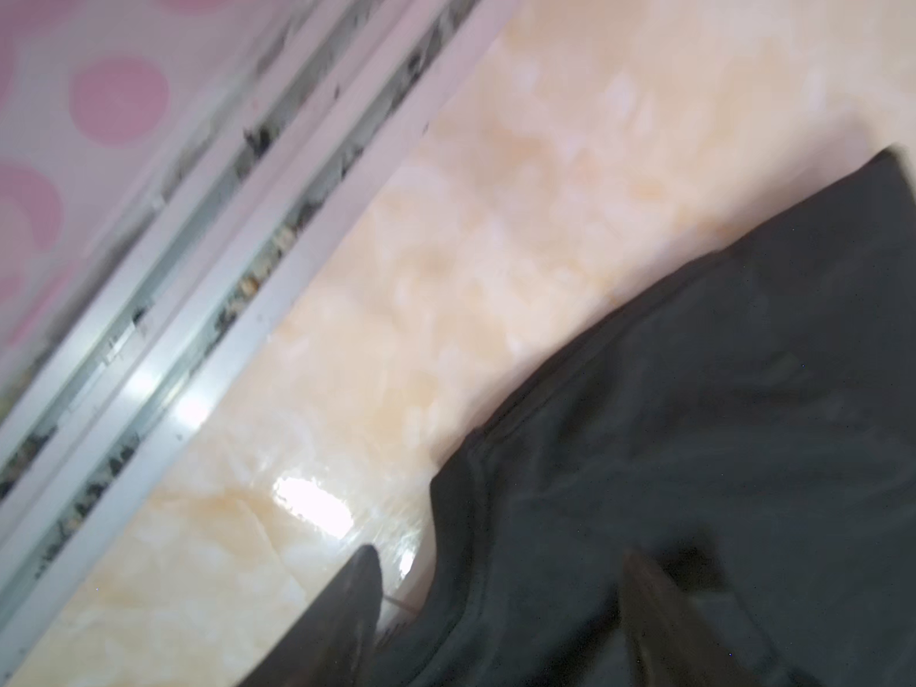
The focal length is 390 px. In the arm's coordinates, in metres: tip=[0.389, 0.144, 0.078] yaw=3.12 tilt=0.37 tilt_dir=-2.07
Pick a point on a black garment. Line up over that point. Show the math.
Black garment: pixel (768, 429)
Going straight down, the gripper lands at: (467, 457)
Error right in the image ≈ 0.126 m
Error up in the image ≈ 0.008 m
Image right, in the arm's axes = (cos(yaw), sin(yaw)) = (cos(3.12), sin(3.12)) = (-1.000, 0.022)
Image up, in the arm's axes = (-sin(yaw), cos(yaw)) = (-0.022, -1.000)
Move = error right × image right + error up × image up = 0.126 × (-1.000, 0.022) + 0.008 × (-0.022, -1.000) = (-0.126, -0.005) m
New position = tip + move = (0.389, 0.144) + (-0.126, -0.005) = (0.263, 0.139) m
Distance to move = √((-0.126)² + (-0.005)²) = 0.126 m
Already lined up (within 0.02 m)? 0.126 ≥ 0.02, so no
